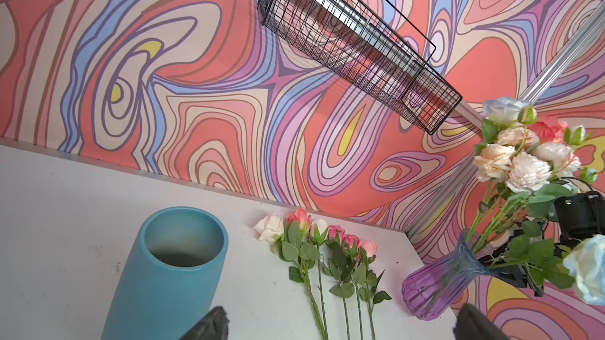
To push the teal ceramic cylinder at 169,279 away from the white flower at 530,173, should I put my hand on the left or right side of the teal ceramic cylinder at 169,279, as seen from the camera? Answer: Right.
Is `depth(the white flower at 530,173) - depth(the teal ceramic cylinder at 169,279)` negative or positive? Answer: Positive.
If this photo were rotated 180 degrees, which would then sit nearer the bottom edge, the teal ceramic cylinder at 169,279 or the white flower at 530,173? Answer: The white flower.
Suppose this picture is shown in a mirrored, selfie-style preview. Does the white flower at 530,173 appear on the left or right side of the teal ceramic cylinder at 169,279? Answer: Left.
